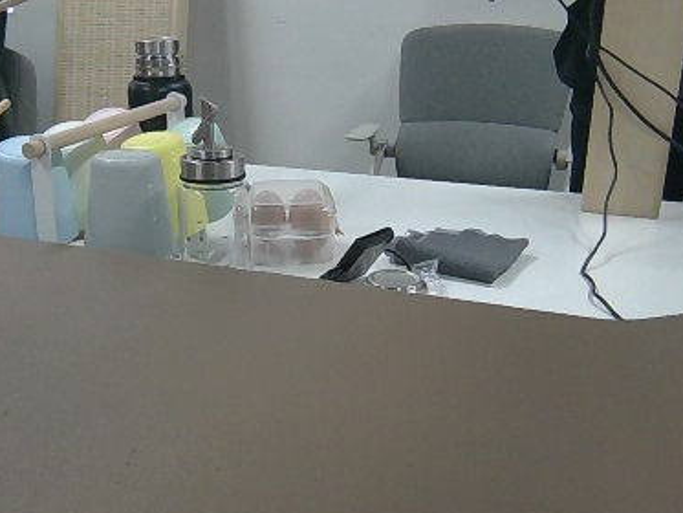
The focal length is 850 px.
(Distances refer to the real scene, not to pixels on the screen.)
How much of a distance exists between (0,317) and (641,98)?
2.645 feet

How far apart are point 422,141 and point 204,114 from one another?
163.9 centimetres

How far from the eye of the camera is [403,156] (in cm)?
227.2

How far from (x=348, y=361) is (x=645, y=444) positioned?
0.512ft

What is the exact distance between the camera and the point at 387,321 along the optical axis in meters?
0.52

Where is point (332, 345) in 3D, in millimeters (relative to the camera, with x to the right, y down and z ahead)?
(-5, 51, 490)

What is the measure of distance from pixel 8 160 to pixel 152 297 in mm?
225

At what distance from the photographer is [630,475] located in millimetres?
374

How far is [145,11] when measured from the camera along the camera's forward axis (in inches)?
93.08

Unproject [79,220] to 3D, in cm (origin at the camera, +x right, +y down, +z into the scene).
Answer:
(-22.8, -3.1, 73.1)

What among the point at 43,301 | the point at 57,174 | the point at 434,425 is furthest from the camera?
the point at 57,174

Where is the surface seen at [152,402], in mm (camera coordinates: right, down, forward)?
(-96, 74, 424)

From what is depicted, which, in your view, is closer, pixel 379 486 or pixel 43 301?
pixel 379 486

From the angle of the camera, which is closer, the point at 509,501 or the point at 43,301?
the point at 509,501

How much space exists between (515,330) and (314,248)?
0.42 meters

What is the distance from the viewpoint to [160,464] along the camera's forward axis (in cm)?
37.2

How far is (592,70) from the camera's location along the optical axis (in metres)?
1.10

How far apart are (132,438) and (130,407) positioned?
0.03 m

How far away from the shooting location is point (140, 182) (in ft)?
2.21

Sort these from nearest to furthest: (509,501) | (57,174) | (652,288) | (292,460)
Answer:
(509,501), (292,460), (57,174), (652,288)

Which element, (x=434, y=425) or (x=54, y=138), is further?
(x=54, y=138)

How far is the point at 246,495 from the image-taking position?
35.3cm

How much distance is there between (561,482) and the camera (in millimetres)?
368
